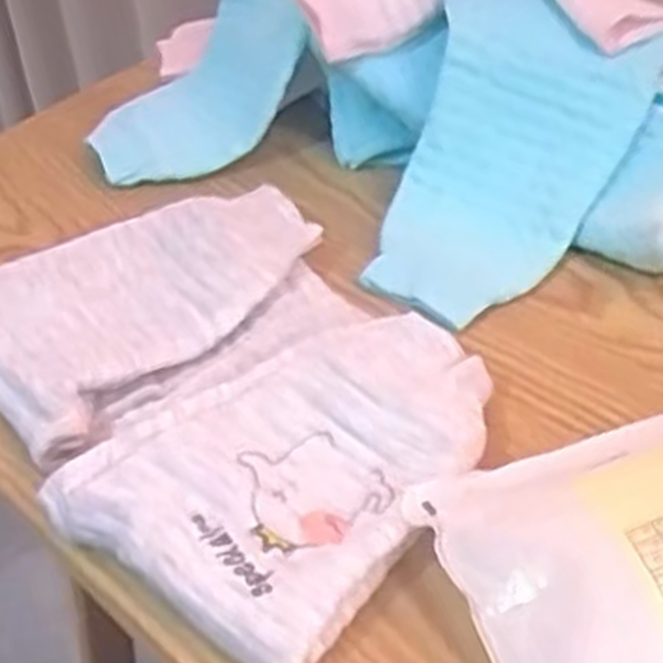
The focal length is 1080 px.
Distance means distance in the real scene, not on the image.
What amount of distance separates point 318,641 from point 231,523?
60mm

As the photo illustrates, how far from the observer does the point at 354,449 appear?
0.46 m

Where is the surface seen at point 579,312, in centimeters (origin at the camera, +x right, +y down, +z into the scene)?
(12.7, -1.0, 55.9)

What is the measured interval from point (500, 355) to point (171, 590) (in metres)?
0.20

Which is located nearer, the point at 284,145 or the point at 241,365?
the point at 241,365

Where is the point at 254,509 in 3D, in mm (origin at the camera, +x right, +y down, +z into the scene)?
(-31, 72, 441)

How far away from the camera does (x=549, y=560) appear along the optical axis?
39.7 centimetres

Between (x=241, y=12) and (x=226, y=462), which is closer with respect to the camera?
(x=226, y=462)

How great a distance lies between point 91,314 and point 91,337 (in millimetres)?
33

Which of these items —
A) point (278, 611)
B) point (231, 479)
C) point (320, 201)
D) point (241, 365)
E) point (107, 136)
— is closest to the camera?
point (278, 611)

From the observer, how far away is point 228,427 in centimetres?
46.8

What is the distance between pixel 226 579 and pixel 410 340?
14.4 cm

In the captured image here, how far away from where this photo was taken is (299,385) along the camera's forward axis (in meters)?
0.49

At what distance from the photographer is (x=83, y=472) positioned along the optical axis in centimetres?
44.7

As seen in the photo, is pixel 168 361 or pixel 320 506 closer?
pixel 320 506

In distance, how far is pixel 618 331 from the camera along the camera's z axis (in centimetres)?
55.0

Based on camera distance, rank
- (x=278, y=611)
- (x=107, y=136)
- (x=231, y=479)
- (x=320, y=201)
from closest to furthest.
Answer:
(x=278, y=611), (x=231, y=479), (x=320, y=201), (x=107, y=136)

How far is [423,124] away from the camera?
0.62 m

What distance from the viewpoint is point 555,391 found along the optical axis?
20.52 inches

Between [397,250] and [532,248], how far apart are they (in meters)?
0.07

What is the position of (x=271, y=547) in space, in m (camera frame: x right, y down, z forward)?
(-0.024, 0.084, 0.429)

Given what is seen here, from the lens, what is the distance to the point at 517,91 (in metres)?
0.59

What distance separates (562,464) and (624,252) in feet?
0.58
